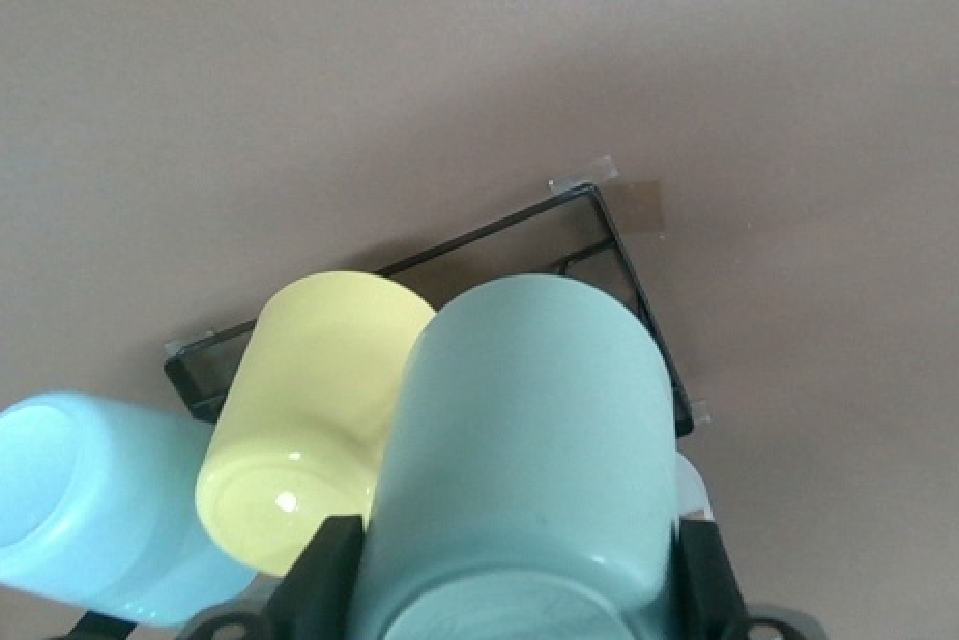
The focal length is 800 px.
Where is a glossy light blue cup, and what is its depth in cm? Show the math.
Position in the image: (69, 506)
Opposite edges: (81, 606), (132, 405)
Size in pixels = √((132 − 81)² + (606 − 405)²) = 207 px
True size ≈ 6.4 cm
Depth = focal length × true size / size in pixels = 800 × 6.4 / 207 = 24.7 cm
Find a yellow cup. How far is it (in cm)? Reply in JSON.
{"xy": [295, 450], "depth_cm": 22.4}
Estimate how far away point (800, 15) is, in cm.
33.6
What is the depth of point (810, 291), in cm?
37.7
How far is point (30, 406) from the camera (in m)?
0.24
